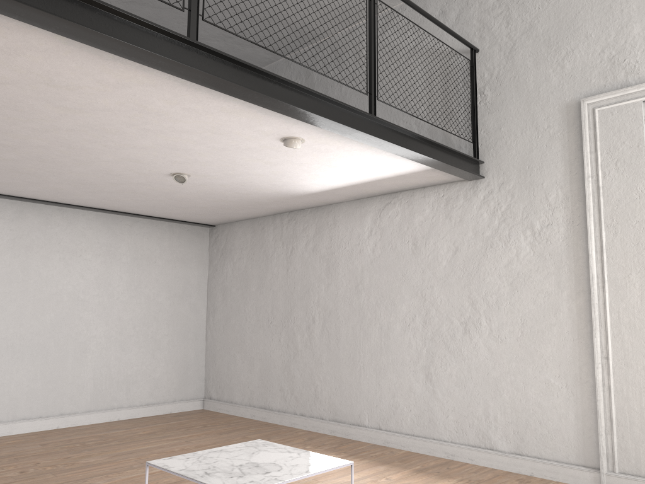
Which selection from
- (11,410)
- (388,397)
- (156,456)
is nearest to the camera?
(156,456)

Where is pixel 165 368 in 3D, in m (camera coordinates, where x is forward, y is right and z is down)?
(7.12, -1.99, 1.55)

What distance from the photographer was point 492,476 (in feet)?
14.3

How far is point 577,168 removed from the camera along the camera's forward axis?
4.38 m

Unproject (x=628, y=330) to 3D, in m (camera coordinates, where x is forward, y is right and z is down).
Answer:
(4.03, 2.20, 0.60)

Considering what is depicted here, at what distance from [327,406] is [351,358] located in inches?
24.0

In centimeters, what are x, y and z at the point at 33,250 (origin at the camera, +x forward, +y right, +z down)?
(608, -315, 4)

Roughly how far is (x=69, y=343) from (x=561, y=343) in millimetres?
5095

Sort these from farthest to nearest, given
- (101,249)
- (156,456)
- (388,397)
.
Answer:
(101,249)
(388,397)
(156,456)

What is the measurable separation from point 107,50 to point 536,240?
348 cm

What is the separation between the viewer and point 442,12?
5406 mm

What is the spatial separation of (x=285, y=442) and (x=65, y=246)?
3305mm

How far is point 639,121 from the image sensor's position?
4105 millimetres

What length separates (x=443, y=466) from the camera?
4639 millimetres

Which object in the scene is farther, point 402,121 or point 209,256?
point 209,256

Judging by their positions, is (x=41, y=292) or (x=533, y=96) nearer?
(x=533, y=96)

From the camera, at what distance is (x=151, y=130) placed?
375 centimetres

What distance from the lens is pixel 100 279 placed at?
21.6 feet

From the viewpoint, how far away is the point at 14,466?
458 cm

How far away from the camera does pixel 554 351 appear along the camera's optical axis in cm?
437

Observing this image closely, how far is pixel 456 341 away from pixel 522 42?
266cm

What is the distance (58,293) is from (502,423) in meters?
4.81

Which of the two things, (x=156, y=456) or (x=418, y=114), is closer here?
(x=156, y=456)
